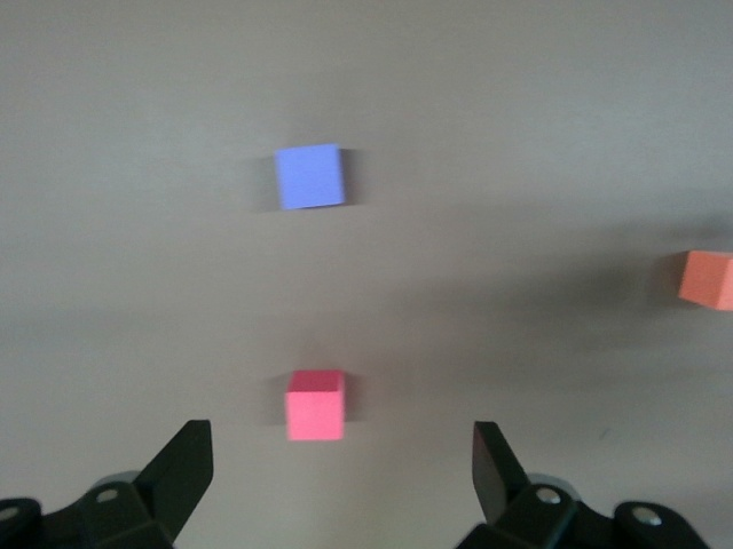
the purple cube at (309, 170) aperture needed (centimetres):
6.4
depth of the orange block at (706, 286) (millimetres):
511
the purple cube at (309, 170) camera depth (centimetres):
45.0
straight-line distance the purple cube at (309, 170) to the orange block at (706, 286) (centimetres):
47.1
